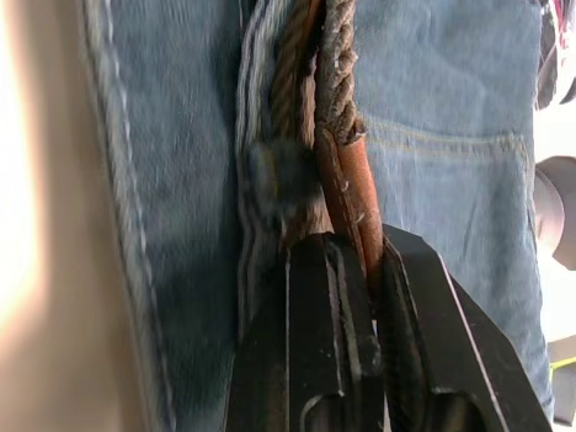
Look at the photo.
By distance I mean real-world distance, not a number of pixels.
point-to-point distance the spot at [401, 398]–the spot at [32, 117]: 2.6 inches
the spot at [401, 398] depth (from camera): 2.5 inches
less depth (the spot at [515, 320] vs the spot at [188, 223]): the spot at [188, 223]
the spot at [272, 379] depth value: 2.3 inches
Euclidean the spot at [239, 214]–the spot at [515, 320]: 8.1 inches
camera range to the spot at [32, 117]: 2.9 inches
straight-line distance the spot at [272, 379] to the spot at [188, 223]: 1.4 inches
